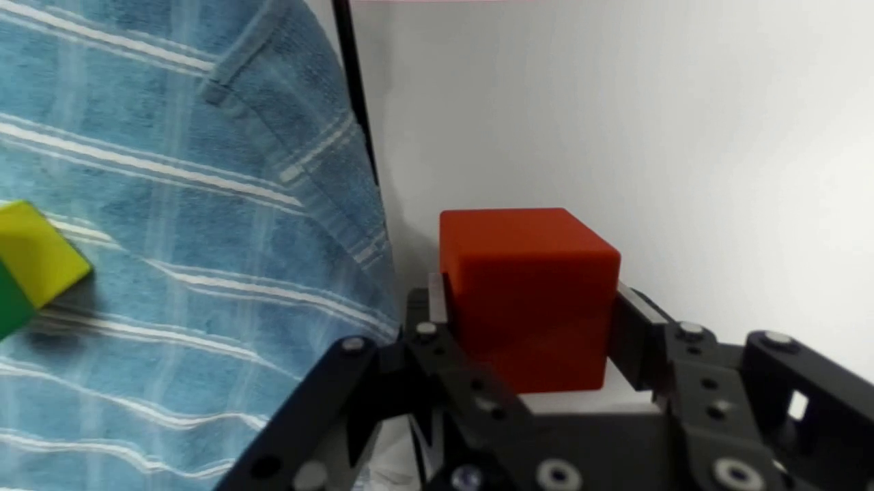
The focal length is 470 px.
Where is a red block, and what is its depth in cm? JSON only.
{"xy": [529, 266], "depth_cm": 13.8}
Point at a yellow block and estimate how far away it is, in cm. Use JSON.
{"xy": [46, 266], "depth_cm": 24.1}
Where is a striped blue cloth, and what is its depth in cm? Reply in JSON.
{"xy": [183, 154], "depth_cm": 24.2}
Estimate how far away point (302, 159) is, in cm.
23.9
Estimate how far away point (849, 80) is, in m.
0.244
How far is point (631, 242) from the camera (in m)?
0.278
